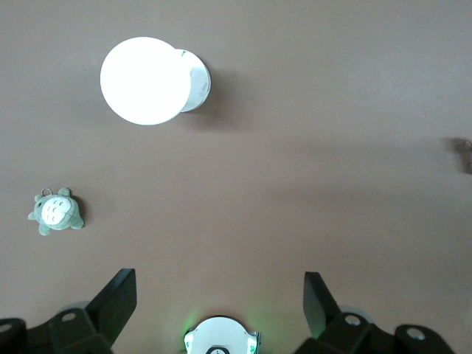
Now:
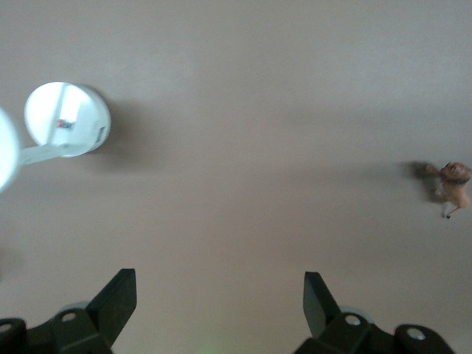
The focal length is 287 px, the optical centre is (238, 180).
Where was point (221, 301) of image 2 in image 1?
[282, 251]
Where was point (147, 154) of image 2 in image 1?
[237, 116]
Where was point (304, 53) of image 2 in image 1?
[376, 41]
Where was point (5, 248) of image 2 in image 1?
[101, 192]
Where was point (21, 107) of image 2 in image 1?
hidden
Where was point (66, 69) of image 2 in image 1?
[181, 40]
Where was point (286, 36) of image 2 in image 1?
[363, 27]
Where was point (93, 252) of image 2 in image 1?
[177, 200]
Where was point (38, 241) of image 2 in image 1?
[131, 188]
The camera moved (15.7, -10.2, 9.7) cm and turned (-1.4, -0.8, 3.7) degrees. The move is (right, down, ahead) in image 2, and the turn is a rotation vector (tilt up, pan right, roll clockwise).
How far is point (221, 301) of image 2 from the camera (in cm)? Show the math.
In image 1: (282, 251)
Lens distortion: small
Without the rotation = (282, 251) rotated by (1.4, 0.8, -3.7) degrees = (290, 241)
Parallax in x = 290 − 221 = 69 px
Pixels from centre = 290 − 238 = 52 px
Depth = (focal length × move right − pixels from centre × move ahead) ÷ parallax = (287 × 15.7 − 52 × 9.7) ÷ 69 = (4505.9 − 504.4) ÷ 69 = 4001.5 ÷ 69 = 58.0 cm
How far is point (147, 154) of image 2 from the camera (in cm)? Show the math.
In image 1: (237, 116)
Lens distortion: small
Without the rotation = (237, 116) rotated by (1.4, 0.8, -3.7) degrees = (237, 109)
Parallax in x = 237 − 147 = 90 px
Pixels from centre = 237 − 238 = -1 px
Depth = (focal length × move right − pixels from centre × move ahead) ÷ parallax = (287 × 15.7 − (-1) × 9.7) ÷ 90 = (4505.9 − (-9.7)) ÷ 90 = 4515.6 ÷ 90 = 50.2 cm
